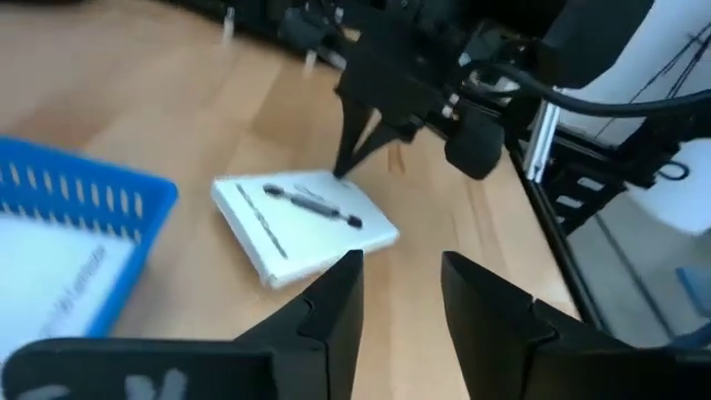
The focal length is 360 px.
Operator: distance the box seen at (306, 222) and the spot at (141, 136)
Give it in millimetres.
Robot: 149 mm
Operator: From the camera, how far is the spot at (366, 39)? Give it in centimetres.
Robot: 21.9 cm
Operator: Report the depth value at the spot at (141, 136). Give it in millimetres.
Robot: 277 mm
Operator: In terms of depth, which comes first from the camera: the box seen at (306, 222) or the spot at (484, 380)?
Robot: the spot at (484, 380)
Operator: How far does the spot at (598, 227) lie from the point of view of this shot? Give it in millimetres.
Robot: 2175 mm
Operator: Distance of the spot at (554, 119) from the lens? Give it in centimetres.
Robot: 47.4 cm
